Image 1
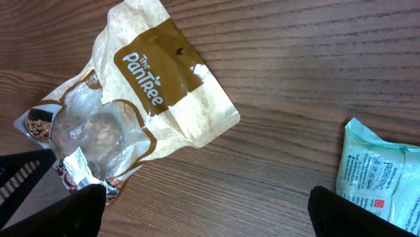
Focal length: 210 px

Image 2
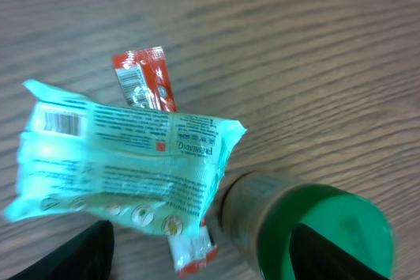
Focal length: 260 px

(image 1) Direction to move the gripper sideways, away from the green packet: left.
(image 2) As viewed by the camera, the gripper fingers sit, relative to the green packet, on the right.
